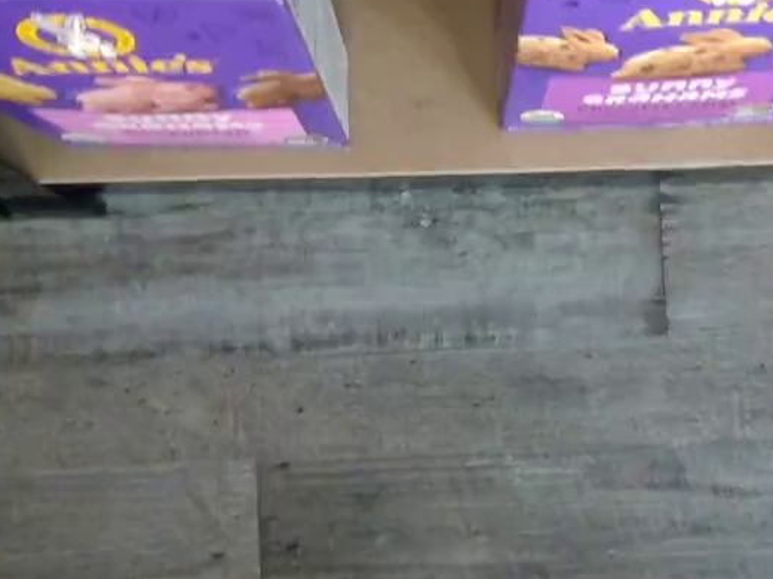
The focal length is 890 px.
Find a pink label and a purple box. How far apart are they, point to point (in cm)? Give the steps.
Pink label: pixel (232, 125), depth ~ 39.1 cm
Purple box: pixel (129, 63), depth ~ 30.2 cm
Offset across the image ~ 1.1 cm
Depth offset = 39.1 - 30.2 = 8.9 cm
Straight-line distance = sqrt(offset across the image**2 + depth offset**2) = sqrt(1.1**2 + 8.9**2) = 9.0 cm
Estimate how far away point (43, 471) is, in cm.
51.1
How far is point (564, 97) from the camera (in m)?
0.395
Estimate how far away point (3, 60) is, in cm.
29.6
